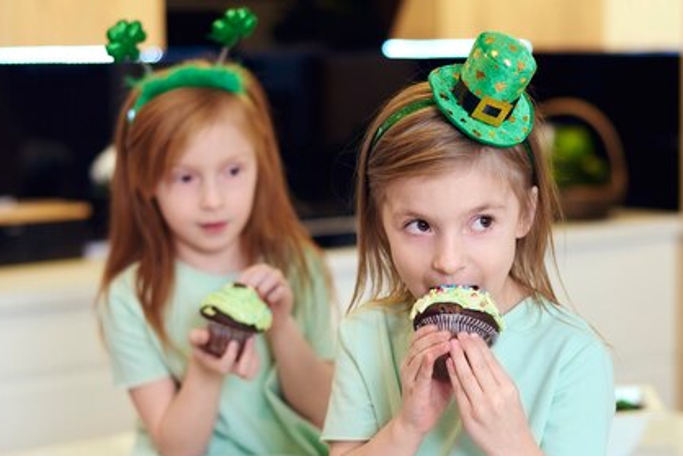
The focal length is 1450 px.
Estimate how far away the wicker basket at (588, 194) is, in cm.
404.7
